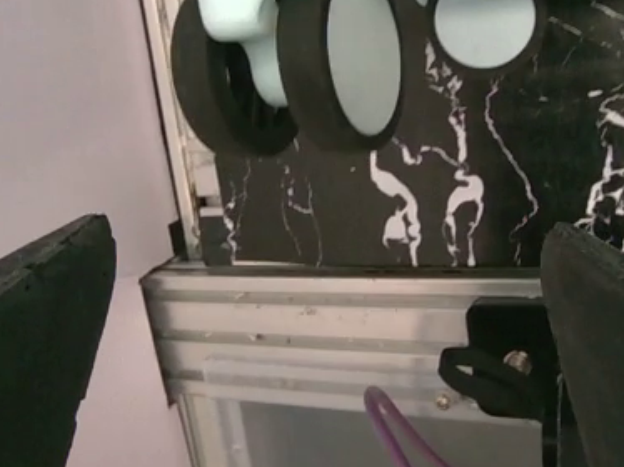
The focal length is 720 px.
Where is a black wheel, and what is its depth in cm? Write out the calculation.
Location: (239, 124)
Edges: (174, 30), (265, 153)
Size in pixels = sqrt((265 - 174)^2 + (153 - 30)^2) = 153 px
Actual size ≈ 4.2 cm
Depth = focal length * actual size / size in pixels = 720 * 4.2 / 153 = 19.8 cm
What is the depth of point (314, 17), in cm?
17.5
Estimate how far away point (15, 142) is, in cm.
40.4
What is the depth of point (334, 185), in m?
0.428
